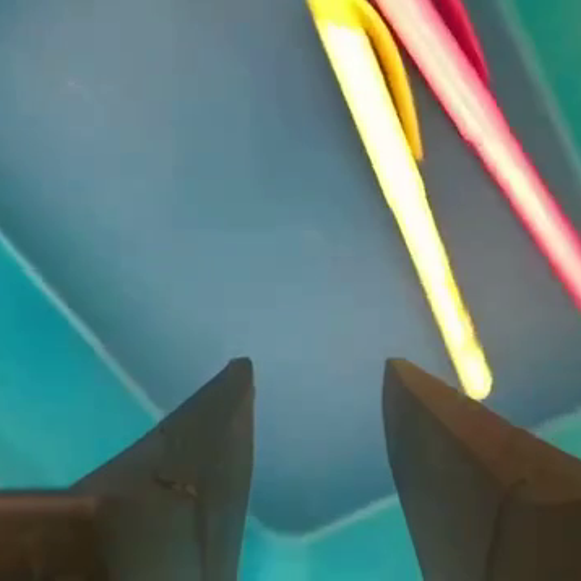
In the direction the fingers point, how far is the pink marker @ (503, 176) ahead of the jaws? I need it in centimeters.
About 5.7 cm
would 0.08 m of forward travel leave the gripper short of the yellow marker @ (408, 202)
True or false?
False
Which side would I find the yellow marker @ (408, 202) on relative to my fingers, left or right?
Right
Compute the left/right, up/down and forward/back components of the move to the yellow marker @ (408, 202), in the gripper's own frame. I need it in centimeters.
Right by 3.0 cm, then up by 2.6 cm, then forward by 5.9 cm
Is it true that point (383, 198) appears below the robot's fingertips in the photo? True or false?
False
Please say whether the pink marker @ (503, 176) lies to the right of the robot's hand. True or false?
True
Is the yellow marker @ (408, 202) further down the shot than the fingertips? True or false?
False
